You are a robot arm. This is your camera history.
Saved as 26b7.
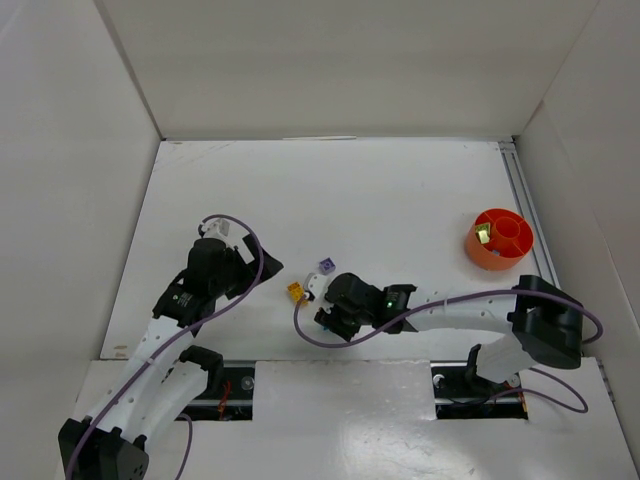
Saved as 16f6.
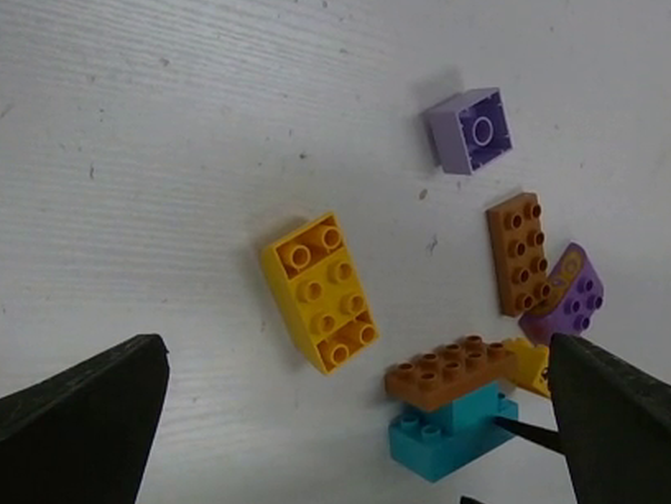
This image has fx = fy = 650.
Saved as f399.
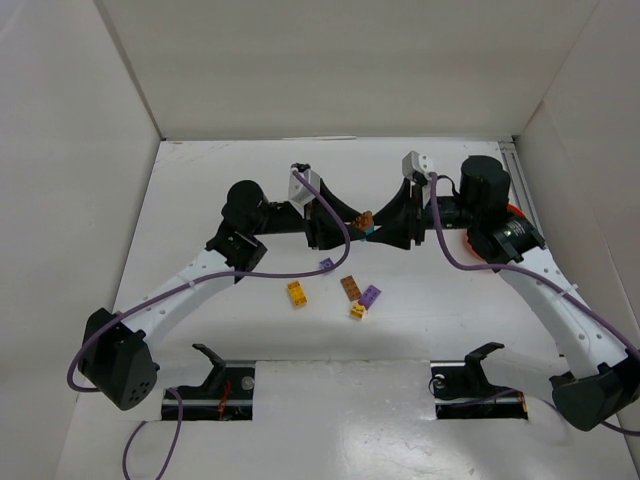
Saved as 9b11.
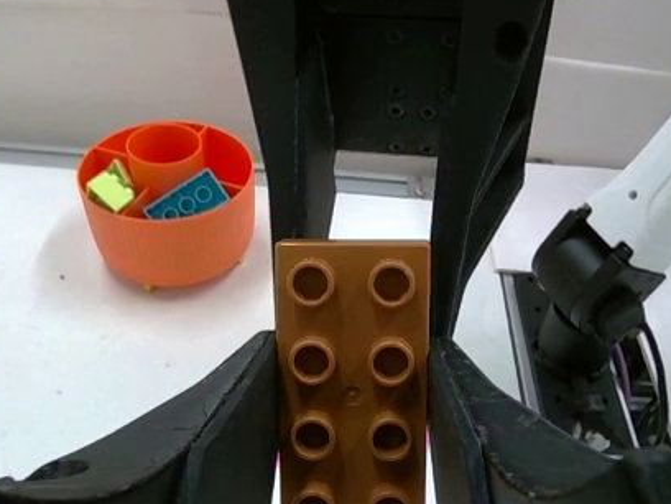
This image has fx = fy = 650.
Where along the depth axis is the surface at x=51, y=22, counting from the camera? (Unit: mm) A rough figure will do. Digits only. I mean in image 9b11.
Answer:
709
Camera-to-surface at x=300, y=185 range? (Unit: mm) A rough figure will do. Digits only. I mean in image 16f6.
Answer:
275
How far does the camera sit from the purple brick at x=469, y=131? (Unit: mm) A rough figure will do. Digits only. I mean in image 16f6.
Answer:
298
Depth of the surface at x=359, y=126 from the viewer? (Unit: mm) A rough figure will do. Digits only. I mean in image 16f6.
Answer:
287
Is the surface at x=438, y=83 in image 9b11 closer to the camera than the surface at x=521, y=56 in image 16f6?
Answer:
yes
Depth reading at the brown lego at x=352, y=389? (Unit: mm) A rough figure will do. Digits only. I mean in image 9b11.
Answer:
136
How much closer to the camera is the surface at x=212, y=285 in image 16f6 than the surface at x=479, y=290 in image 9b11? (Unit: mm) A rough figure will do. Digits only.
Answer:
367
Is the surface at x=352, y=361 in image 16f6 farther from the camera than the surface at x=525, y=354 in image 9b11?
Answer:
no
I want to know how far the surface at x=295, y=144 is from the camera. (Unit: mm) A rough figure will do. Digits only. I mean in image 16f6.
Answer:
270
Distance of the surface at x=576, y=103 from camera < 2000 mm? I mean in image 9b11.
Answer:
yes
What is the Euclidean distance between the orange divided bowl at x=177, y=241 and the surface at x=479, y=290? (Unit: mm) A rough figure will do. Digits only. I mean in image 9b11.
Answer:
287
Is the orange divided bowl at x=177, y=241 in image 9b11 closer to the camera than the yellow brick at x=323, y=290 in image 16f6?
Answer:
no
